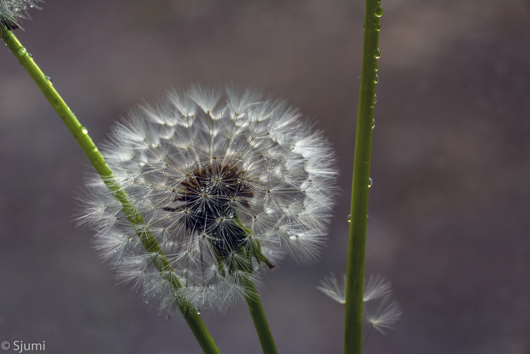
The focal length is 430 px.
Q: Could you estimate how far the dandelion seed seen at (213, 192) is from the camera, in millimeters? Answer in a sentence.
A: The dandelion seed seen at (213, 192) has a depth from the camera of 69 mm.
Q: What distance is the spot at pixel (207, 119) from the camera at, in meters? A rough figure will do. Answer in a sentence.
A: The spot at pixel (207, 119) appears at a camera distance of 0.08 m.
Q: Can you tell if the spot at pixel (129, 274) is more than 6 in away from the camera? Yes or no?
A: No
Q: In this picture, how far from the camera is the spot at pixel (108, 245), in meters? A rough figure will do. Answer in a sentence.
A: The spot at pixel (108, 245) lies at roughly 0.07 m from the camera.
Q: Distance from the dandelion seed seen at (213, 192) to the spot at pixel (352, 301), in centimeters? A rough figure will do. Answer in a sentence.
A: Measured point to point, the spot at pixel (352, 301) and the dandelion seed seen at (213, 192) are 3 cm apart.
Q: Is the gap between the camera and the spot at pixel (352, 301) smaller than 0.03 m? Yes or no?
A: No
